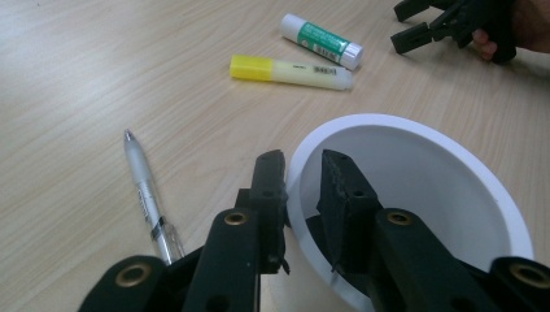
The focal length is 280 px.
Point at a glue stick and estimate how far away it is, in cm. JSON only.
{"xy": [343, 51], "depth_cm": 29.7}
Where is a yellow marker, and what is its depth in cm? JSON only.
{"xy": [251, 68], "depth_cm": 27.0}
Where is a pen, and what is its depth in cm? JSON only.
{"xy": [162, 230], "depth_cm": 17.4}
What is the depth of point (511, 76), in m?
0.34
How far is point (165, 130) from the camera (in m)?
0.23
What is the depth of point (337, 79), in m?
0.28
